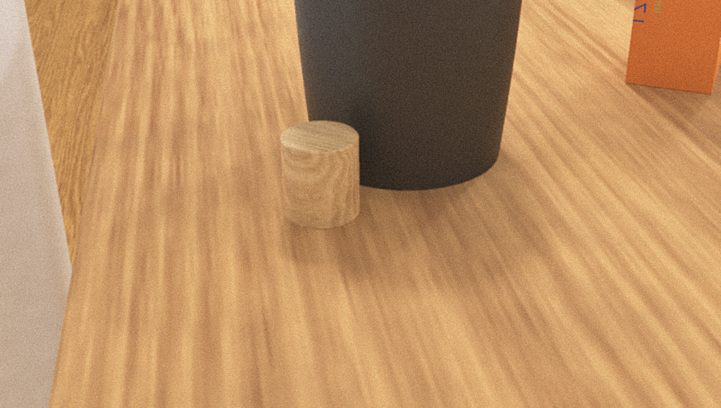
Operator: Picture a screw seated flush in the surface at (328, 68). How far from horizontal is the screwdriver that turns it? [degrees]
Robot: around 4°
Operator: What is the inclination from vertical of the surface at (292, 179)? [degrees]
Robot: around 0°
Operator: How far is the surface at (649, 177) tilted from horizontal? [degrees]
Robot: around 0°
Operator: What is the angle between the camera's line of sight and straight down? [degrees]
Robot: around 62°
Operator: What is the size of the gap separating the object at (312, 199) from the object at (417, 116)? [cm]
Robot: around 1.1 centimeters
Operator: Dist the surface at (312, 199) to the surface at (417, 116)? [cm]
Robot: around 6.5 centimeters
